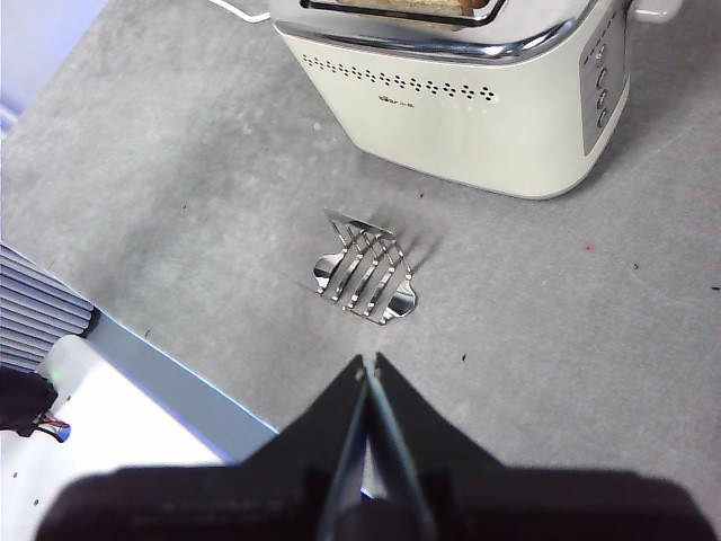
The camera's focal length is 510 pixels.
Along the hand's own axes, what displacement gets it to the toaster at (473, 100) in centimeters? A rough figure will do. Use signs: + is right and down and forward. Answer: [7, -5, 25]
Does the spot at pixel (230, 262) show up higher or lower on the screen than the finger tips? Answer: Higher.
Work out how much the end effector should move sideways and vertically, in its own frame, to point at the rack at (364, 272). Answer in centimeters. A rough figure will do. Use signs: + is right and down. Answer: [-1, 10]
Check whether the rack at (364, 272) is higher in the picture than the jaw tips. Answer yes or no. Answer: Yes.
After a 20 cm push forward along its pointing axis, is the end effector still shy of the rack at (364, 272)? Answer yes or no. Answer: Yes.
